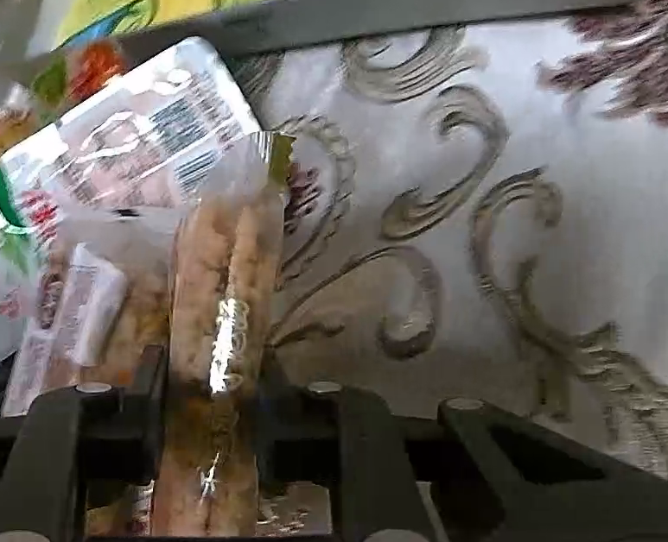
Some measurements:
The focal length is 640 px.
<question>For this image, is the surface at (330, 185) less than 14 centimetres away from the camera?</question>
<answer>nope</answer>
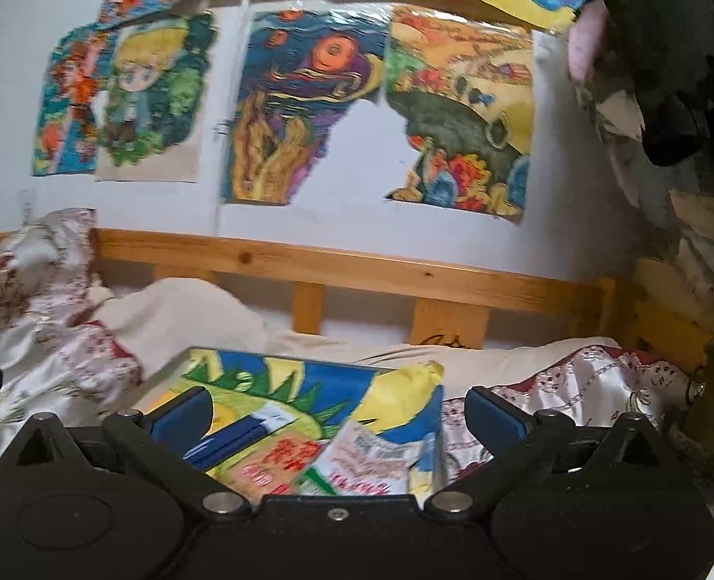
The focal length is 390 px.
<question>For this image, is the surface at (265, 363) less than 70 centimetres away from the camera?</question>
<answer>yep</answer>
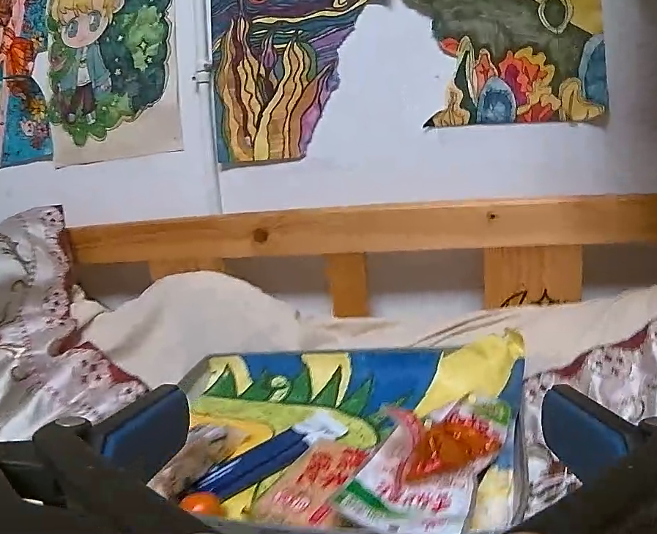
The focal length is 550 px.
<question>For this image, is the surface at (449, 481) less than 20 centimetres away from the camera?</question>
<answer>nope</answer>
